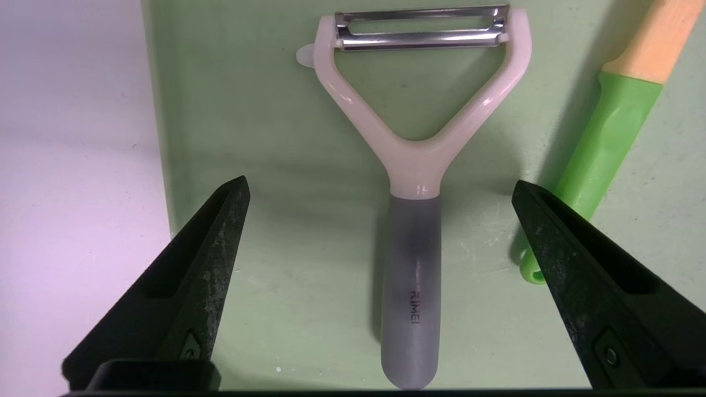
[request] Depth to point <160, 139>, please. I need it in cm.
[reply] 13.5 cm, roughly.
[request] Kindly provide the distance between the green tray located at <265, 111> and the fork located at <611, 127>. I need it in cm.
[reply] Roughly 11.1 cm.
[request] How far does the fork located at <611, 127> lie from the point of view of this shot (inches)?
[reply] 4.2 in or so.
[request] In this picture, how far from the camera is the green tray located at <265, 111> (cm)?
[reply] 12.6 cm from the camera.
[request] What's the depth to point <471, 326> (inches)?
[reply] Around 6.1 in.
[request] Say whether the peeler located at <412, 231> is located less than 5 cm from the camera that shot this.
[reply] No.
